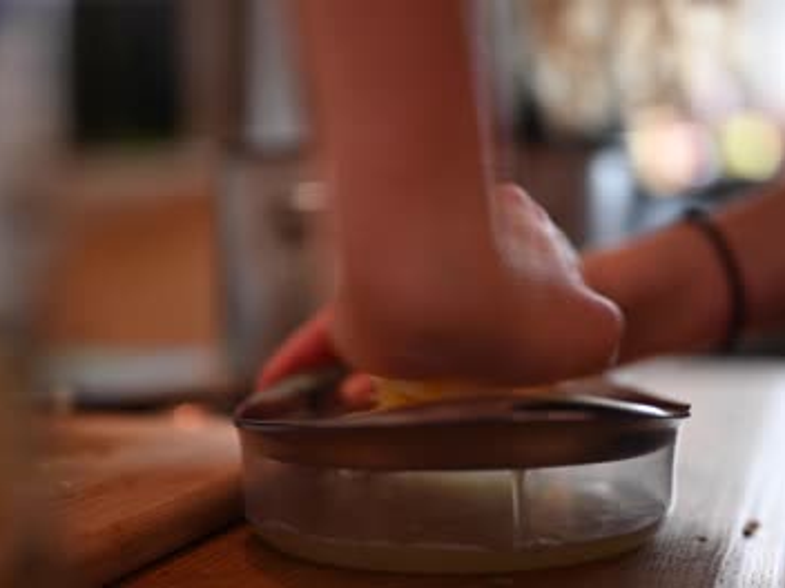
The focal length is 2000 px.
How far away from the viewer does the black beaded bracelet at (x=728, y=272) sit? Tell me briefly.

The distance between the lens and the black beaded bracelet at (x=728, y=272) is 0.840 m.

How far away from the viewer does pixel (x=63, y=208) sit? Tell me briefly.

The distance between the lens and pixel (x=63, y=208) is 0.483 m.

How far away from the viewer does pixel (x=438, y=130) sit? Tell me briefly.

The distance between the lens and pixel (x=438, y=130) is 0.620 m.

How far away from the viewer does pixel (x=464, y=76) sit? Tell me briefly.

The distance between the lens and pixel (x=464, y=76) is 0.621 m.

